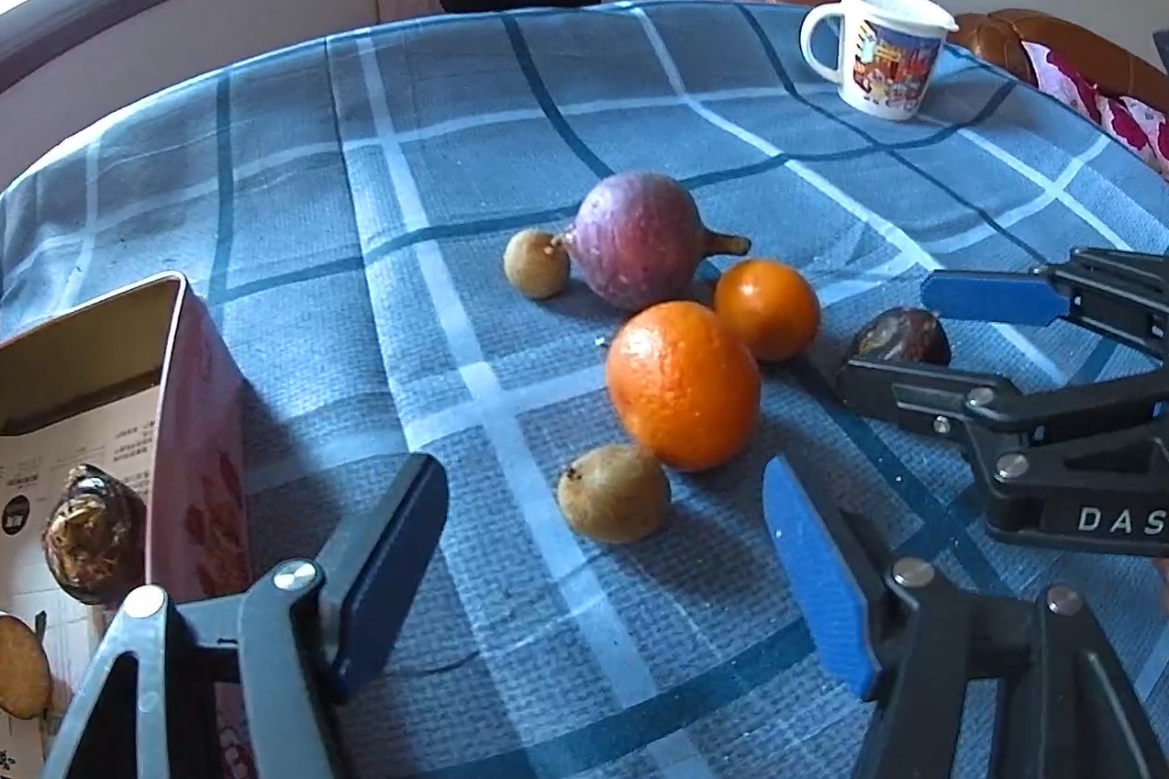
Q: Looking at the small brown fruit at column 615, row 493, how wide is it? Use centimeters. Reply in plain English.
A: Best guess: 2.8 centimetres.
Q: Depth to the purple fruit at column 638, row 240, please. Use centimeters. Reply in plain English.
A: The purple fruit at column 638, row 240 sits about 18.2 centimetres away.
Q: The purple fruit at column 638, row 240 is how far from the pink box at column 195, row 415? Use centimeters. Reply in plain English.
A: The distance is about 14.8 centimetres.
